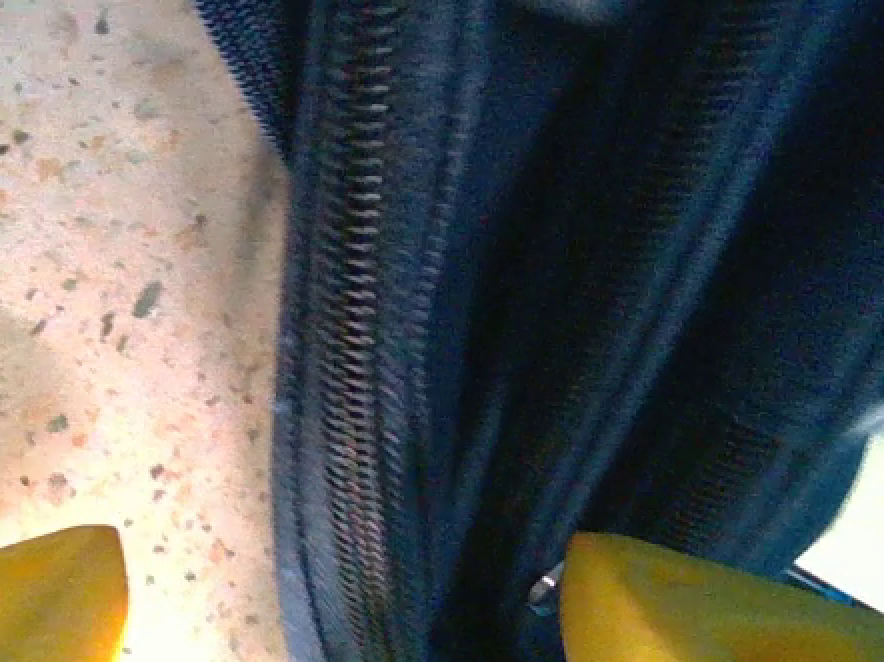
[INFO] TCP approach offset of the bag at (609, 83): 2 cm
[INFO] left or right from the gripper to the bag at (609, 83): Right
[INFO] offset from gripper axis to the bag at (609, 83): 3 cm right / 5 cm up
